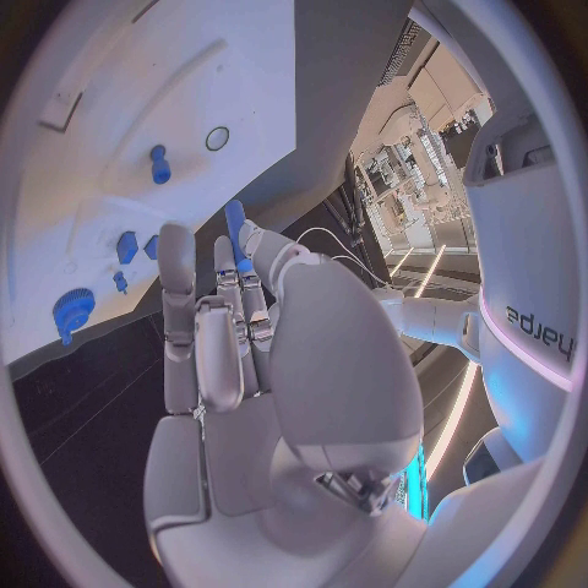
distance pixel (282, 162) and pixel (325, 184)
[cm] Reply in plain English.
Straight-line distance, pixel (282, 162) to pixel (325, 184): 26.9 cm.
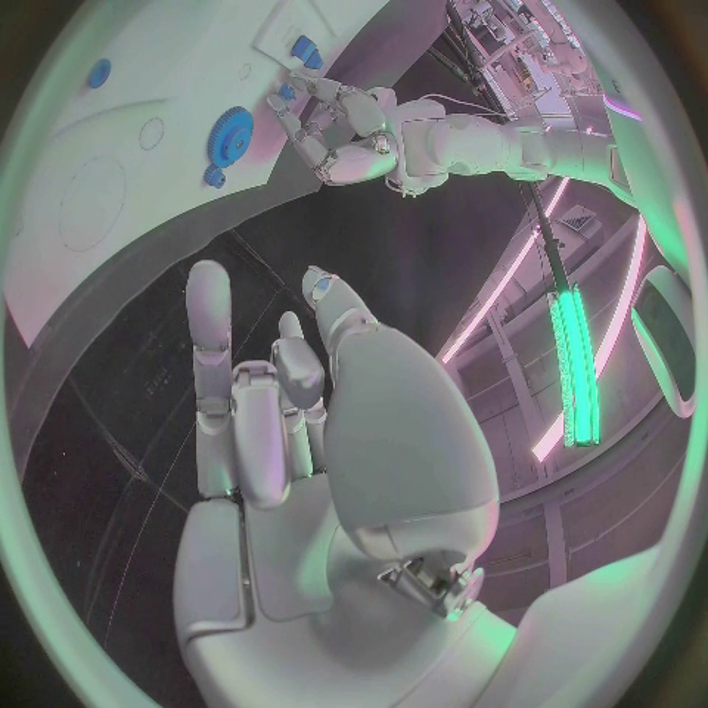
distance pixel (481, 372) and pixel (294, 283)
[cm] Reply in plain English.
Straight-line distance, pixel (481, 372) to pixel (294, 283): 282.2 cm.
